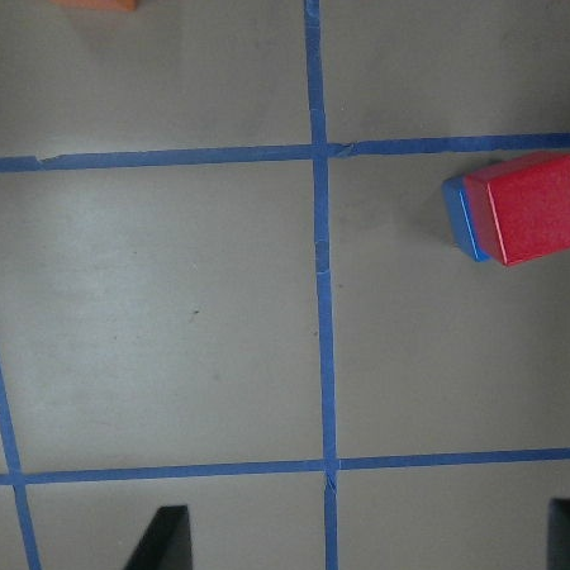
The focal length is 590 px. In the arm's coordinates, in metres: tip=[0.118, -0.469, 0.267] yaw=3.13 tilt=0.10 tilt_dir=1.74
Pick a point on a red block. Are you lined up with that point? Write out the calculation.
Red block: pixel (526, 202)
Spot straight below the gripper: (331, 303)
Gap right in the image ≈ 0.106 m
Gap up in the image ≈ 0.074 m
Image right, in the arm's axes = (cos(yaw), sin(yaw)) = (cos(3.13), sin(3.13)) = (-1.000, 0.012)
Image up, in the arm's axes = (-sin(yaw), cos(yaw)) = (-0.012, -1.000)
Move = gap right * image right + gap up * image up = 0.106 * (-1.000, 0.012) + 0.074 * (-0.012, -1.000) = (-0.107, -0.073) m
New position = tip + move = (0.118, -0.469) + (-0.107, -0.073) = (0.011, -0.542) m
Distance to move = sqrt((-0.107)^2 + (-0.073)^2) = 0.130 m
Lined up (within 0.02 m)? 0.130 >= 0.02, so no
